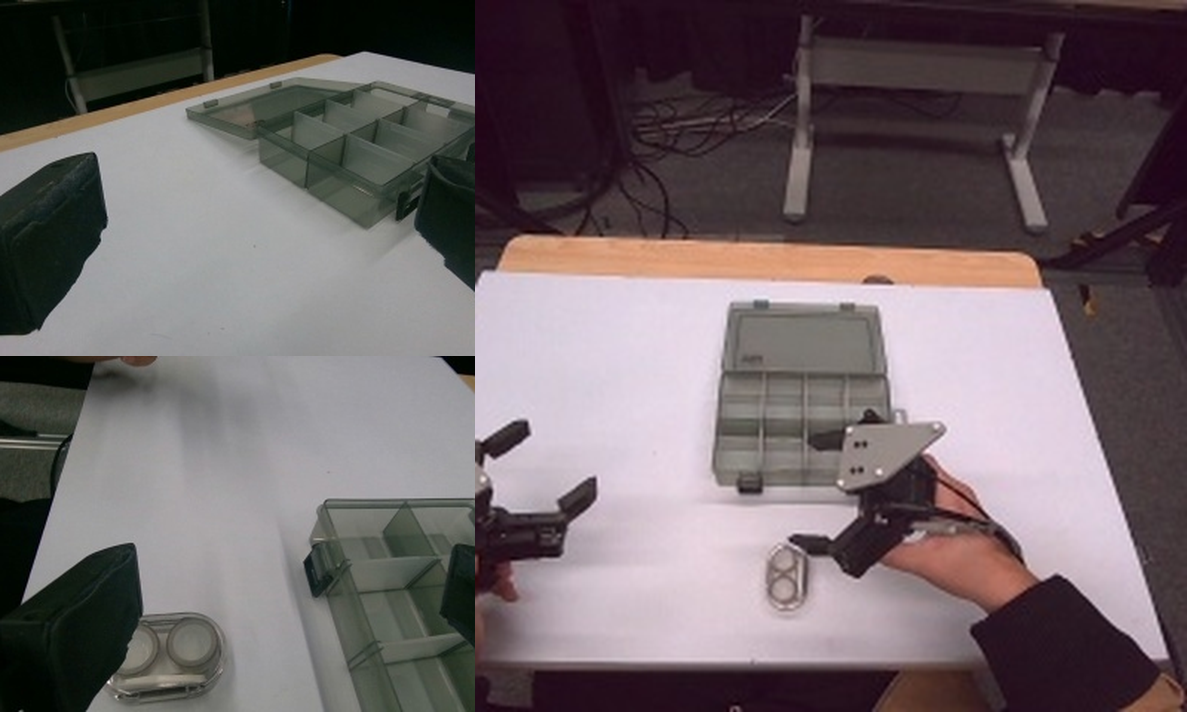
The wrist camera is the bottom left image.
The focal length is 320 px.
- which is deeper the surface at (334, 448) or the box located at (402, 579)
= surface at (334, 448)
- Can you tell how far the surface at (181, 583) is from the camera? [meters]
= 0.209
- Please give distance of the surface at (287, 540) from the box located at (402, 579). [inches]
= 3.3
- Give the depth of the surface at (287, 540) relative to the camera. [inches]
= 9.4
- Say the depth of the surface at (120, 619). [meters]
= 0.079
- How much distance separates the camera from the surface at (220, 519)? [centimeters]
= 24.4
